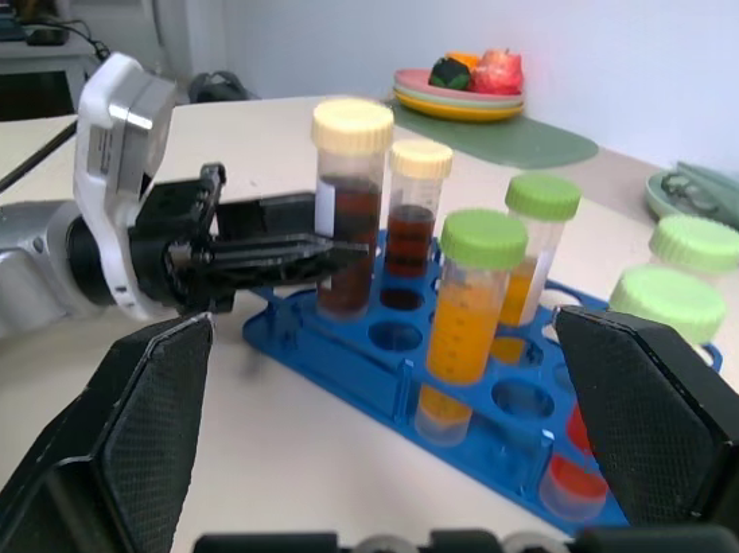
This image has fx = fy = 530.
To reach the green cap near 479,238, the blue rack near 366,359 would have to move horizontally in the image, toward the right.
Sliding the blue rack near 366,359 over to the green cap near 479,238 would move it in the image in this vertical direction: up.
